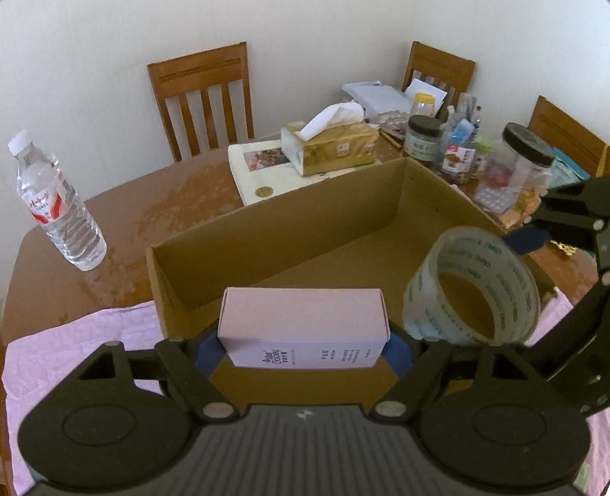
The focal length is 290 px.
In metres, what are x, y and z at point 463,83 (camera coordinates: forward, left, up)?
(0.984, -0.686, 0.716)

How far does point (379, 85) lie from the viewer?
1192mm

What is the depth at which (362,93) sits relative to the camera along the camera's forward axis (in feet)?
3.571

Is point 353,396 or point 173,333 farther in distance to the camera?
point 353,396

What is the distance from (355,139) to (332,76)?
3.303 feet

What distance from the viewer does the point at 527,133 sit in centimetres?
32.3

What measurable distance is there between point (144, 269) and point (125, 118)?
0.945 metres

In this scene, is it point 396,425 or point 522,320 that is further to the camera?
point 522,320

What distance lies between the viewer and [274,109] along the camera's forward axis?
1.205 meters

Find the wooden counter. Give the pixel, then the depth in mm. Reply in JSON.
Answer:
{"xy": [151, 210], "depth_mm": 427}

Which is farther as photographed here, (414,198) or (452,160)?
(452,160)

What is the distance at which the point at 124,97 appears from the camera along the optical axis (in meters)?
0.866

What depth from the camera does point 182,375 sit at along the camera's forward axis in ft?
0.234

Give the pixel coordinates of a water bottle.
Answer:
[58, 202]

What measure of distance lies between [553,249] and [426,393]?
0.488 meters

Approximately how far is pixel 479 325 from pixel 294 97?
1.225m

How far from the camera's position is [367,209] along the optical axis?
13.21 inches

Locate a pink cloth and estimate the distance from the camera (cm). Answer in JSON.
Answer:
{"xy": [72, 344], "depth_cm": 25.7}

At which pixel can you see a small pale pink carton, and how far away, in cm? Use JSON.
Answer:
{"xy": [302, 326], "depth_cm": 12.2}

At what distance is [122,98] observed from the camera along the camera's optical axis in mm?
866

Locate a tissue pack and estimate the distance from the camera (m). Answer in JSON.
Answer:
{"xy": [331, 147], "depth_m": 0.411}

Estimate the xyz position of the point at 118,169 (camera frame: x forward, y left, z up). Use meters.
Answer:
(1.049, 0.804, 0.345)

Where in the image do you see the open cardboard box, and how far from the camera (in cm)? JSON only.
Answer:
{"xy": [276, 210], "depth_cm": 26.9}
